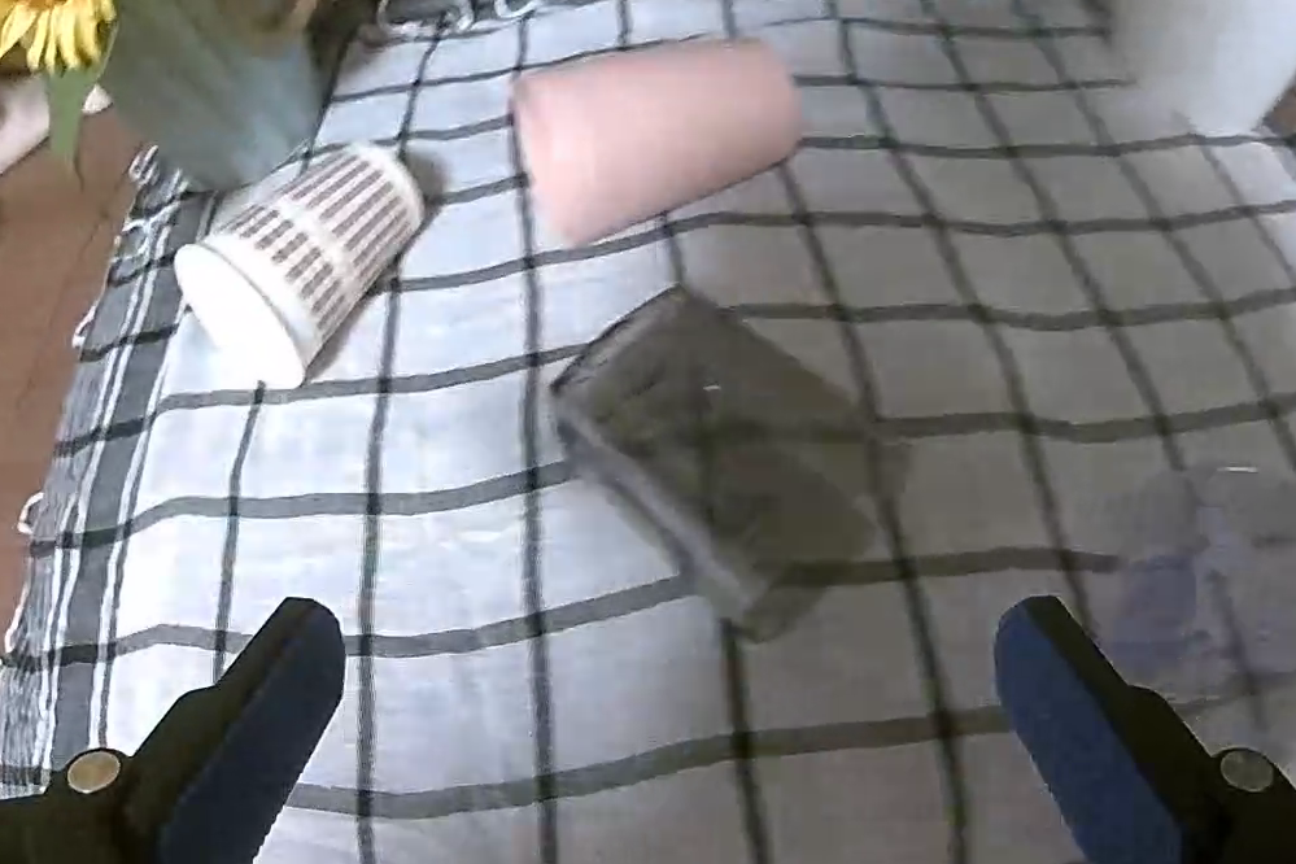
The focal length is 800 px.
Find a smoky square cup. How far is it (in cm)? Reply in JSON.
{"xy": [723, 465], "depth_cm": 27.0}
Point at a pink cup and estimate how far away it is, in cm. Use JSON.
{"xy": [659, 134], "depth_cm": 30.0}
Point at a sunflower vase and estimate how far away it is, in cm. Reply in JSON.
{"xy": [199, 29], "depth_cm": 30.0}
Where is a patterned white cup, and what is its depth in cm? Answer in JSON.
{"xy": [301, 257], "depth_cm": 27.9}
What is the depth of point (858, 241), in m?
0.326
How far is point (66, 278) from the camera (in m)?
0.378
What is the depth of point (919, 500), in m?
0.258
